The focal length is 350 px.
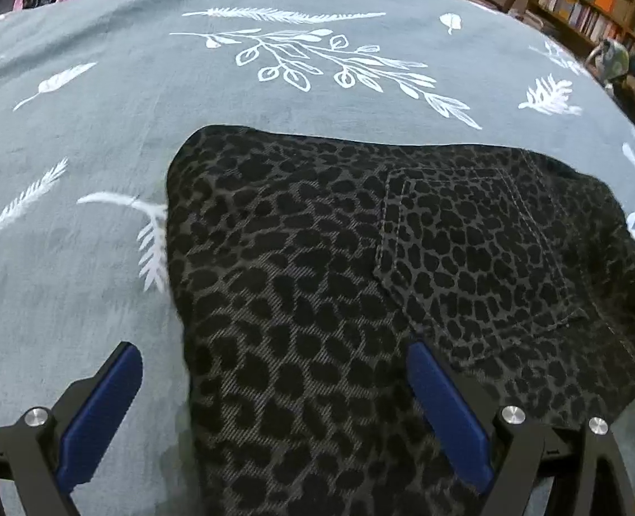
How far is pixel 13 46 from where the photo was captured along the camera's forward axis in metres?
0.275

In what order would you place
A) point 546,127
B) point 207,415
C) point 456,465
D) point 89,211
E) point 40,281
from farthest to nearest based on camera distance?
point 546,127 → point 89,211 → point 40,281 → point 207,415 → point 456,465

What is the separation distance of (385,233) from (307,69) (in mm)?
253

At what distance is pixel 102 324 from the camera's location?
0.475 ft

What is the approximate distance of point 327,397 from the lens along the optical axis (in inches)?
4.26

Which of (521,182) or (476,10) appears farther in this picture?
(476,10)

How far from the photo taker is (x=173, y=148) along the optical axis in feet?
0.730

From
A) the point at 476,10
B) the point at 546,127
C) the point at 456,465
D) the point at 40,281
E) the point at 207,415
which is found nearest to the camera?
the point at 456,465

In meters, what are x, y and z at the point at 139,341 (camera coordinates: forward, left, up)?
(0.145, 0.084, -0.041)

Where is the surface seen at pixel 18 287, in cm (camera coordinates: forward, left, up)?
(14.1, 16.9, -1.9)

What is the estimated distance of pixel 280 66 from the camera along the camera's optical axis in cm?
31.5

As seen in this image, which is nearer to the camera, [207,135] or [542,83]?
[207,135]

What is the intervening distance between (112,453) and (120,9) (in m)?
0.523

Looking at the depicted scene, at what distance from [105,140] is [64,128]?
53 millimetres

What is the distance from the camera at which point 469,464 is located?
6.8 centimetres

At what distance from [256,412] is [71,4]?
65.2 cm

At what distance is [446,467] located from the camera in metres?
0.096

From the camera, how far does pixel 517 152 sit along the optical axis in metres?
0.198

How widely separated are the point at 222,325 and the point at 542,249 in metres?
0.165

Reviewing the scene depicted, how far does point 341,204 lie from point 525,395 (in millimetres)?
120

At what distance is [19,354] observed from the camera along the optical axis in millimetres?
123

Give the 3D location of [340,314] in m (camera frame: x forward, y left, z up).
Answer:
(0.128, -0.009, -0.021)

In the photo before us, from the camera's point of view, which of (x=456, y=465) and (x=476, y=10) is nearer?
(x=456, y=465)
